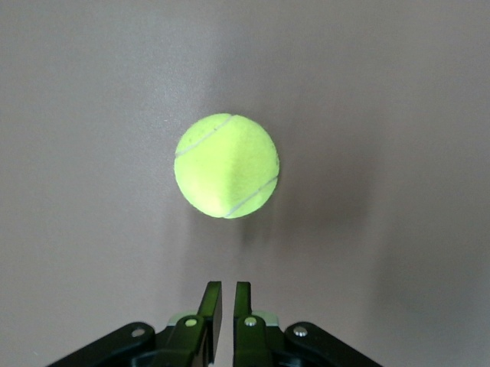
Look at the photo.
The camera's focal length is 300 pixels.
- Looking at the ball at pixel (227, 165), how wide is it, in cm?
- Approximately 6.5 centimeters.
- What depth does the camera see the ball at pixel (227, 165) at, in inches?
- About 6.8 inches from the camera.
